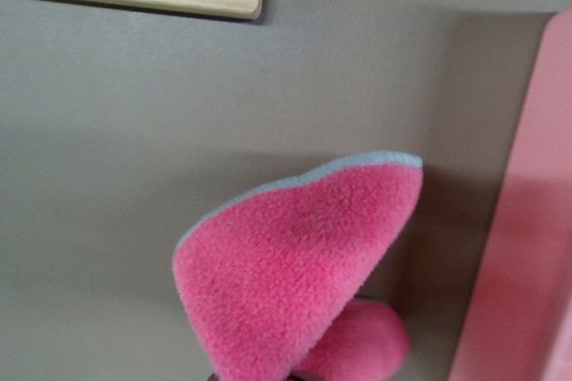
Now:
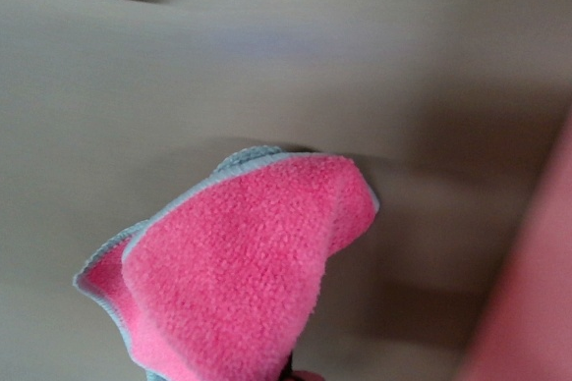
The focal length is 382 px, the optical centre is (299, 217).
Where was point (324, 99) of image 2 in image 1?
[371, 86]
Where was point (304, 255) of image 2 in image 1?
moved
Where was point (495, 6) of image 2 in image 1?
[473, 26]
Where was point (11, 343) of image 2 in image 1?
[101, 308]
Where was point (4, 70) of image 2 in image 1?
[144, 73]
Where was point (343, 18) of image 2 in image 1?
[383, 34]
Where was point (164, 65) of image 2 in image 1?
[263, 66]
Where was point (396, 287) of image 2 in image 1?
[423, 221]
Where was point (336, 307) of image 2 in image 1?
hidden
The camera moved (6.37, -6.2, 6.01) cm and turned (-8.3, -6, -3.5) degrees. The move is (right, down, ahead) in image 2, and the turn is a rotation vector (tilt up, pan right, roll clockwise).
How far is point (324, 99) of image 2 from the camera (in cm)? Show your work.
Match in image 1: (371, 86)
Lens distortion: small
With the camera's turn undone = (371, 86) rotated by (8.3, 6, 3.5) degrees = (430, 22)
Shift in x = 430 − 324 = 106 px
Pixels from centre = 430 − 299 = 131 px
Depth = (focal length × move right − pixels from centre × move ahead) ÷ shift = (382 × 6.37 − 131 × 6.01) ÷ 106 = (2433.34 − 787.31) ÷ 106 = 1646.03 ÷ 106 = 15.5 cm
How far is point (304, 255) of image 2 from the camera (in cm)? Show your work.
Match in image 1: it moved, so can't triangulate
Depth ≈ 13.6 cm
